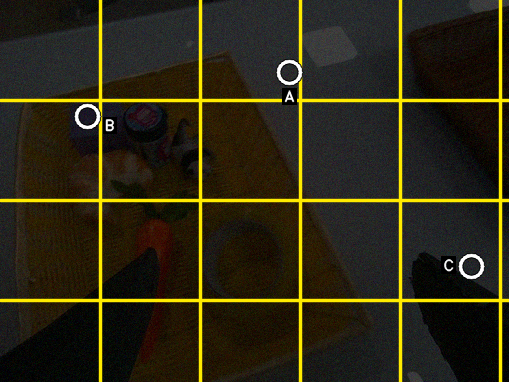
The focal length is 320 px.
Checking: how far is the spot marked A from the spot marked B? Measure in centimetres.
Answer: Approx. 31.7cm.
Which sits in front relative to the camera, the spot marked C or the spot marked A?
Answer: The spot marked C.
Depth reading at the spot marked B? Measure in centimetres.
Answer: Approx. 37.7cm.
